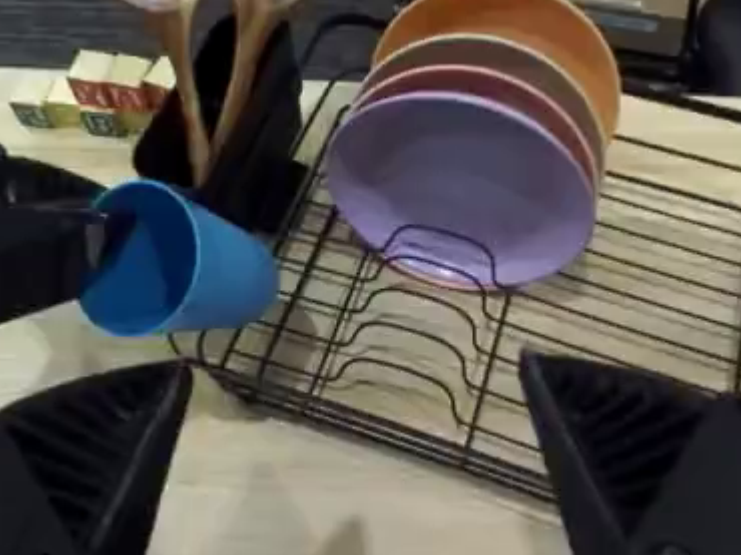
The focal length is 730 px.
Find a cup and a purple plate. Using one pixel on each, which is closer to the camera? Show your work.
Cup: at (205, 281), depth ≈ 34.2 cm
Purple plate: at (459, 185), depth ≈ 48.3 cm
Compare the depths: 34.2 < 48.3
Answer: cup
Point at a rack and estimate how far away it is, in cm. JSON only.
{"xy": [379, 355], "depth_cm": 52.2}
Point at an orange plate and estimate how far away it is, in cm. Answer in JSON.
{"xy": [485, 5], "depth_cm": 48.2}
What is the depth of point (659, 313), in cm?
53.9
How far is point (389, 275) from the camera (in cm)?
55.3
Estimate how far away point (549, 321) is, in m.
0.536
